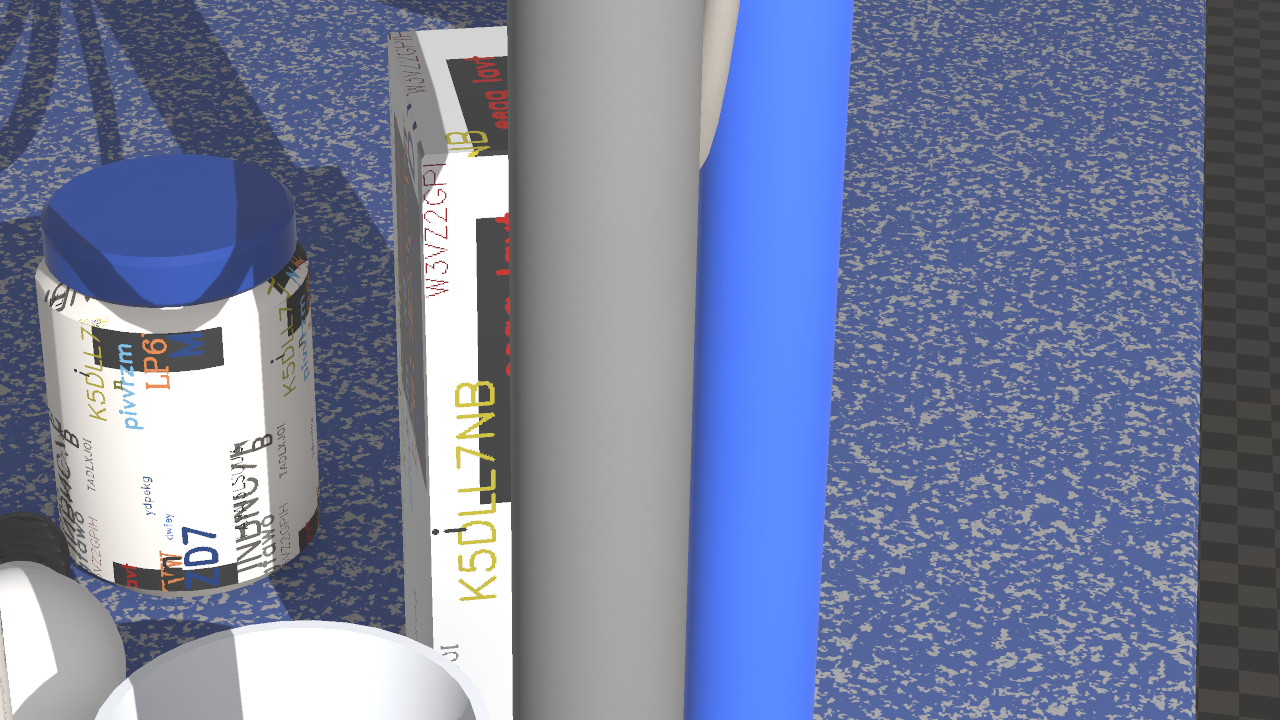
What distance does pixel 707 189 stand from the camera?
534 millimetres

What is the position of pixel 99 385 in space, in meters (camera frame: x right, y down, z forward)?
(-0.145, 0.007, 0.740)

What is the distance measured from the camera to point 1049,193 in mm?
1016

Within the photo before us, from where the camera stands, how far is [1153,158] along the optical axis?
1045 millimetres

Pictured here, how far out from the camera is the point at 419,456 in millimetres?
631

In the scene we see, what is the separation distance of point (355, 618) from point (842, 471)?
163mm

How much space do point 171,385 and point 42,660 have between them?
93 millimetres

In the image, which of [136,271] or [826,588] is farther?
[826,588]

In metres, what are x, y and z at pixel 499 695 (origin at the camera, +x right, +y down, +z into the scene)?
(-0.033, 0.078, 0.642)

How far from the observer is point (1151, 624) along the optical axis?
77.2 centimetres

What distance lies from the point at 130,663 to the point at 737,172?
0.972 ft

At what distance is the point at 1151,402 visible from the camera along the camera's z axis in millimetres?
881

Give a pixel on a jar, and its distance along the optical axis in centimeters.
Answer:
(179,373), 73.5 centimeters

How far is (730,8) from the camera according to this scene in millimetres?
425

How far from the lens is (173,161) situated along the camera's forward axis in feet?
2.542

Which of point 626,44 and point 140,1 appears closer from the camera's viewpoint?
point 626,44

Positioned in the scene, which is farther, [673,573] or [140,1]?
[140,1]
